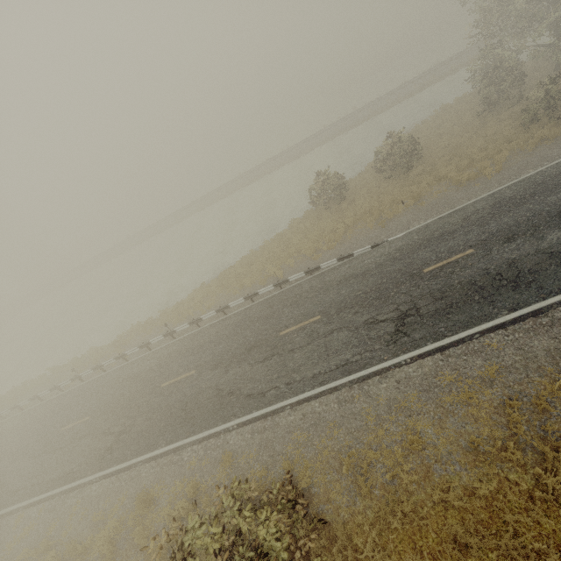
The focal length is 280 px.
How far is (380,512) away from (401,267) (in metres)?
9.79

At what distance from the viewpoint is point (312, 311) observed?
14.3m

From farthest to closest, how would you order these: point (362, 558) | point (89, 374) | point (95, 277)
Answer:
1. point (95, 277)
2. point (89, 374)
3. point (362, 558)

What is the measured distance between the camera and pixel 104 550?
1009 centimetres

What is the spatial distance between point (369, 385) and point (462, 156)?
698 inches

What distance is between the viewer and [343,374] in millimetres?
11008

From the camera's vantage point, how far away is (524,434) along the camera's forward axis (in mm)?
7477

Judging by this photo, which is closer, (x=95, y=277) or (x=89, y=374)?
(x=89, y=374)

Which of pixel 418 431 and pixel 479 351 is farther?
pixel 479 351

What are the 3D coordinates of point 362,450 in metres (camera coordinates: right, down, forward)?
(2.47, 5.12, 8.47)

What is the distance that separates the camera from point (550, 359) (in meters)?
8.39

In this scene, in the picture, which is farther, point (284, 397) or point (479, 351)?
point (284, 397)

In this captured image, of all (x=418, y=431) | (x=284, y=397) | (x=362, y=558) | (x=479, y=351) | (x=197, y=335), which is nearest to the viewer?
(x=362, y=558)

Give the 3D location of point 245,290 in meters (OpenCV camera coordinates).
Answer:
(-2.38, 0.69, 19.25)

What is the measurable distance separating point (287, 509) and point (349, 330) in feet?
22.7

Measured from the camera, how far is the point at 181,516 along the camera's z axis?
10.0 metres

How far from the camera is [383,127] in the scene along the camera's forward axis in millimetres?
32438

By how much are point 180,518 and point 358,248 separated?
15.0 m

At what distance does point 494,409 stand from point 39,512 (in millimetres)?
19572
